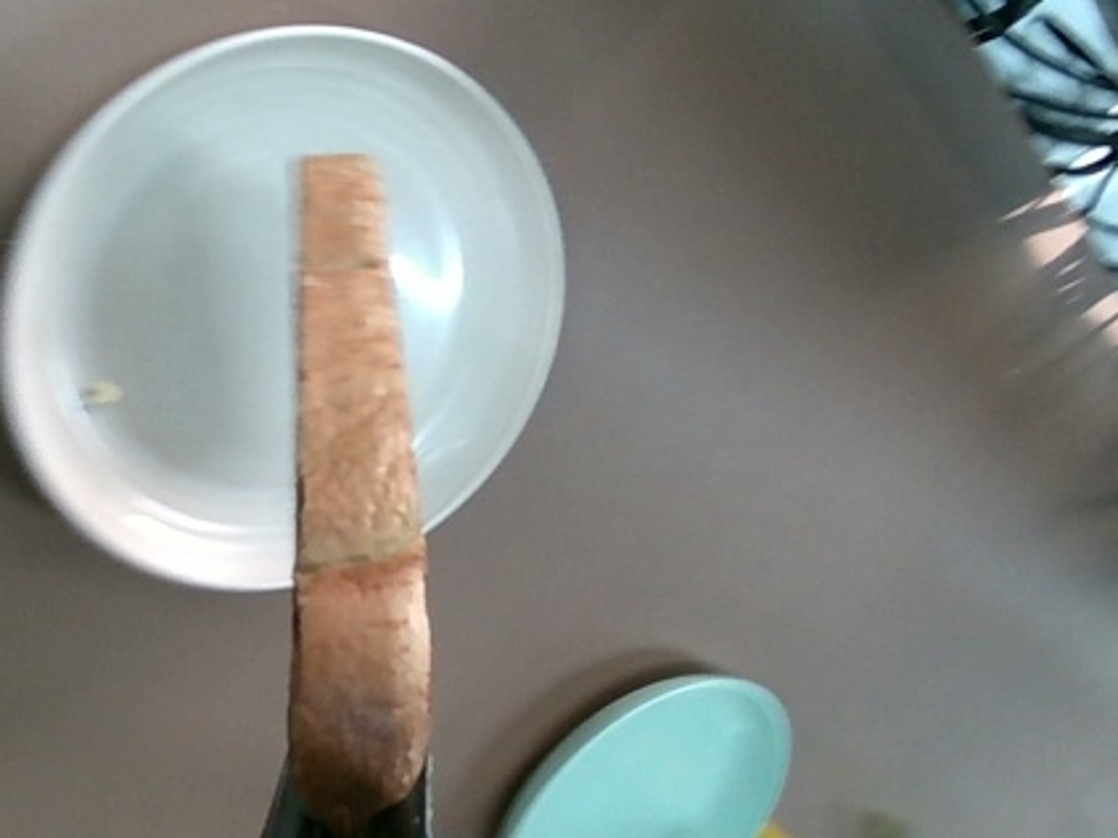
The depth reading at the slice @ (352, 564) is 11 cm.
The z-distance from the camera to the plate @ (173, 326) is 35 cm.
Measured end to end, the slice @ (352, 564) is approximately 9 cm.
